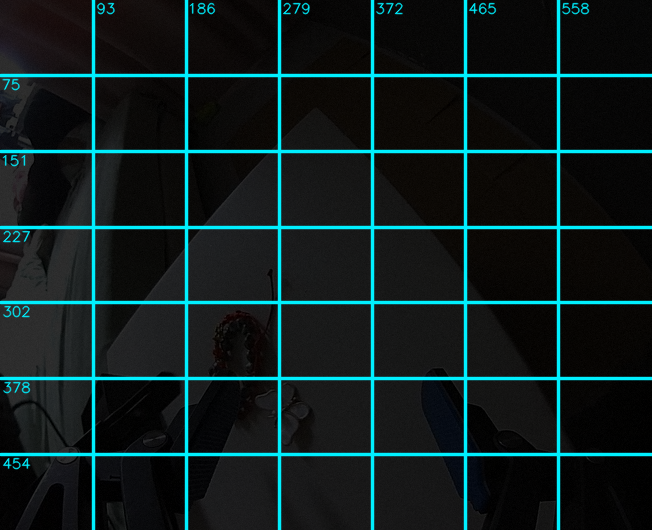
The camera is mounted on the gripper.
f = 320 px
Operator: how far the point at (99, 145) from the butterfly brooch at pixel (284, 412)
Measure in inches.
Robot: 56.6 inches
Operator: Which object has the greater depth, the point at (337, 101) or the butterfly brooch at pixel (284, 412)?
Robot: the point at (337, 101)
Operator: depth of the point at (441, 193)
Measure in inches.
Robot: 25.4 inches
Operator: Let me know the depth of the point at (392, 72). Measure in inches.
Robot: 33.2 inches
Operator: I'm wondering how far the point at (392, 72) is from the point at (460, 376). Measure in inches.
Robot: 37.9 inches
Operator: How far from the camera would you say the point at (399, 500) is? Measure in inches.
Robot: 5.2 inches
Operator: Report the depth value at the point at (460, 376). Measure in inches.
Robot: 5.5 inches
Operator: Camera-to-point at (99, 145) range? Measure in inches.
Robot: 42.2 inches
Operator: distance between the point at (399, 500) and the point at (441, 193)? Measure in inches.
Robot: 24.2 inches
